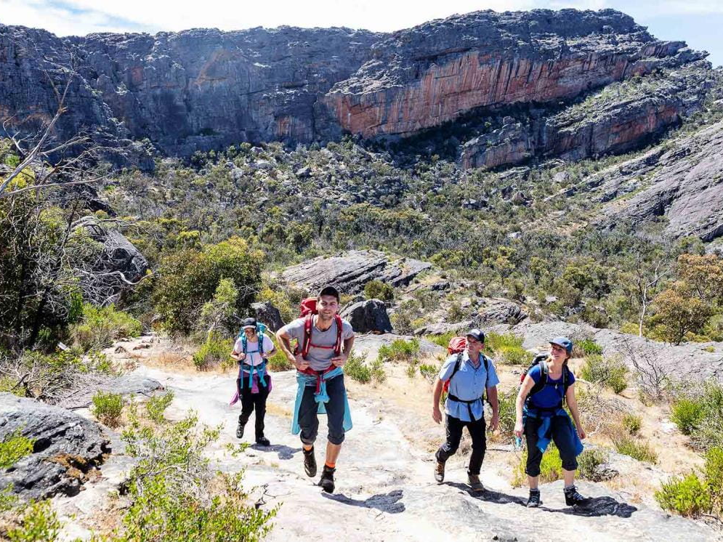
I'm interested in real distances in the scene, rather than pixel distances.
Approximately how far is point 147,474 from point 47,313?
911 cm

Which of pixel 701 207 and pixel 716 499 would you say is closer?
pixel 716 499

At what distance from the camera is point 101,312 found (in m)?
13.1

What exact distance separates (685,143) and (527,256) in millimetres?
42162

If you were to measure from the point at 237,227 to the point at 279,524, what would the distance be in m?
55.7

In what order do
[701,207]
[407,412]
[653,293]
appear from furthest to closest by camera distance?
[701,207], [653,293], [407,412]

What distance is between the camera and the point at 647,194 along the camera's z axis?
6458 centimetres

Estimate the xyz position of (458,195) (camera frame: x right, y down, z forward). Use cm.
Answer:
(1577, -1209, 7375)

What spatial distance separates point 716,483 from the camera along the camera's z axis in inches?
142

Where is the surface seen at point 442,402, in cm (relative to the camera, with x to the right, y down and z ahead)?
(145, 235, 820)

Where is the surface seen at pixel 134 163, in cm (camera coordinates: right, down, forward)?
(-3318, -1576, 7117)

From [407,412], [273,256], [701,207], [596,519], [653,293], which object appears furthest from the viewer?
[701,207]

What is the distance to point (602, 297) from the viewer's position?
3754 centimetres

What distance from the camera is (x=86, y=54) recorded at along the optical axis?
82798 mm

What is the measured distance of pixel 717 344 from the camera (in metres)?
14.7

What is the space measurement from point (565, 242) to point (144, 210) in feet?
164

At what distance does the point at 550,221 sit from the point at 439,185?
20941 mm

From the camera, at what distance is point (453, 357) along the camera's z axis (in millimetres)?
4285

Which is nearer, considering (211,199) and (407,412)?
(407,412)

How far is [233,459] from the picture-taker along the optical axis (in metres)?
4.85

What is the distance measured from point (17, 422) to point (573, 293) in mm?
35965

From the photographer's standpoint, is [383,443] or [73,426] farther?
[383,443]

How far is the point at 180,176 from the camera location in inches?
2812
